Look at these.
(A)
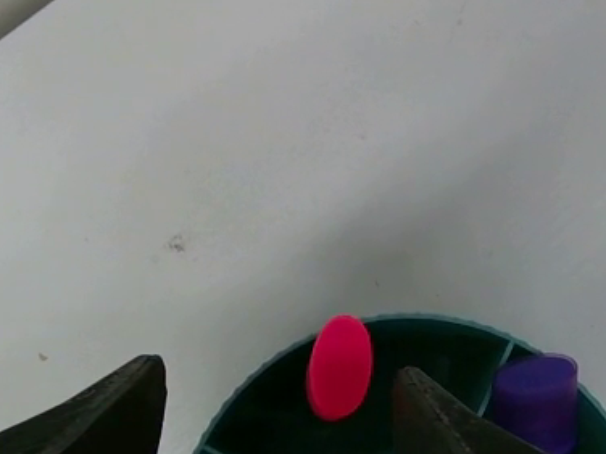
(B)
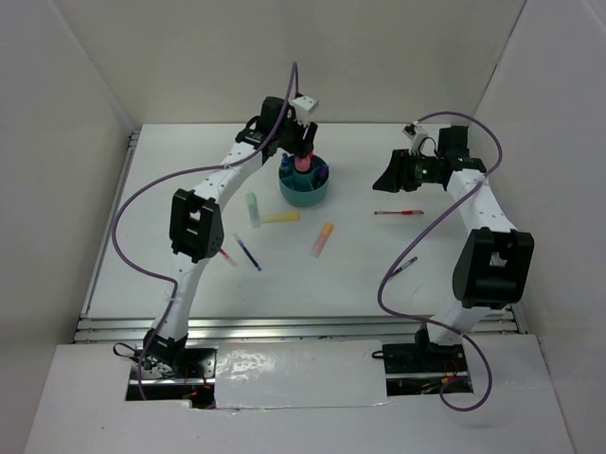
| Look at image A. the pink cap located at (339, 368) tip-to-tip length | 2.9 cm |
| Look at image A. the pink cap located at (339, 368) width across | 1.9 cm |
